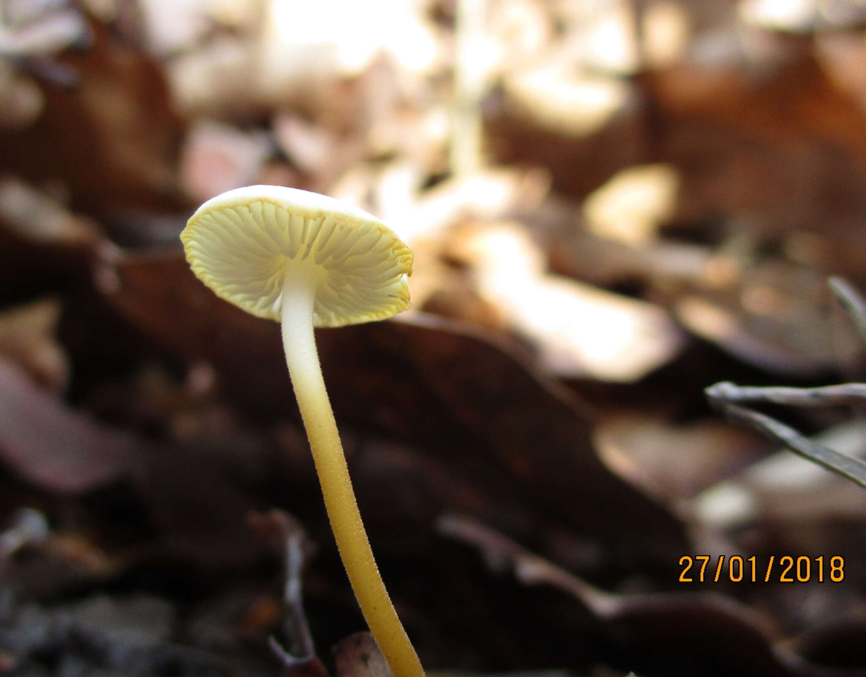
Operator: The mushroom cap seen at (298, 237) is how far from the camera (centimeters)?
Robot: Approximately 9.5 centimeters.
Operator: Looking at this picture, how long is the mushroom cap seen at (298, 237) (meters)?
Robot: Around 0.020 meters, longest side.
